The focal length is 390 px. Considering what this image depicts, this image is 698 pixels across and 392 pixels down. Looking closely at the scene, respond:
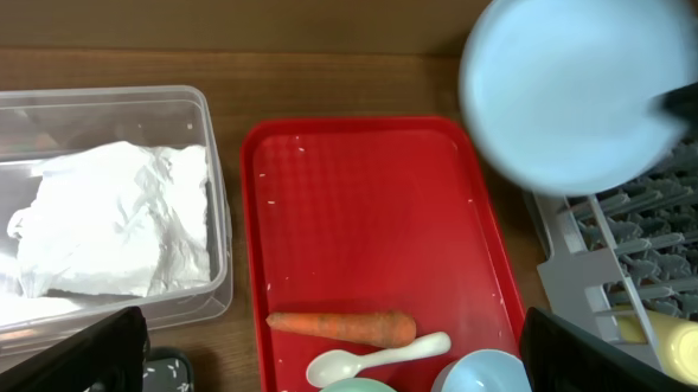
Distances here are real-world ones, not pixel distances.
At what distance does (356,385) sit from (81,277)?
0.255 meters

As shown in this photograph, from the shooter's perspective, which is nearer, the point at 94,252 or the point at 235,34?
the point at 94,252

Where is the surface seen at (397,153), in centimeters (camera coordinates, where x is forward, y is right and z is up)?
(49.3, 6.2, 5.5)

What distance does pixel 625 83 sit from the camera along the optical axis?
32.6cm

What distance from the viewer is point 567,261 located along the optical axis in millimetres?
447

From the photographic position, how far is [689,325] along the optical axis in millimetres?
378

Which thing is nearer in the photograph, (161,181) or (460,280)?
(161,181)

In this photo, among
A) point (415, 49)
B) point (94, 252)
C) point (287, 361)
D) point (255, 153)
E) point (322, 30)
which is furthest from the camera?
point (415, 49)

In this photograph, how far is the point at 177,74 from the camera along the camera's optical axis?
0.457 meters

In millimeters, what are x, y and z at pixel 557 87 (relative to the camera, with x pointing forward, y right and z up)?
(326, 176, 92)

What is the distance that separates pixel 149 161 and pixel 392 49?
0.358 meters

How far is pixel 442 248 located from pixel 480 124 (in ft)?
0.624

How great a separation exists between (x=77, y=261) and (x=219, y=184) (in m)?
0.134

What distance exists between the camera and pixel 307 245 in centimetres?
42.0

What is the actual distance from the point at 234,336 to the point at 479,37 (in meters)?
0.348

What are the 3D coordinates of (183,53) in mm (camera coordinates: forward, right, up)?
(469, -207, 177)

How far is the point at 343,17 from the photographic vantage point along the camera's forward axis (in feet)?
1.529

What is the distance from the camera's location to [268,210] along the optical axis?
422 millimetres

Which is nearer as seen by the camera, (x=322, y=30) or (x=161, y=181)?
(x=161, y=181)

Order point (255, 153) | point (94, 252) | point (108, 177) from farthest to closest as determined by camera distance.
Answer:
1. point (255, 153)
2. point (108, 177)
3. point (94, 252)

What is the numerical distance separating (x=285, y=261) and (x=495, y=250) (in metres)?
0.254

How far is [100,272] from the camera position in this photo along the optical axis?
308mm

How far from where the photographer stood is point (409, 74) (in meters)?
0.550
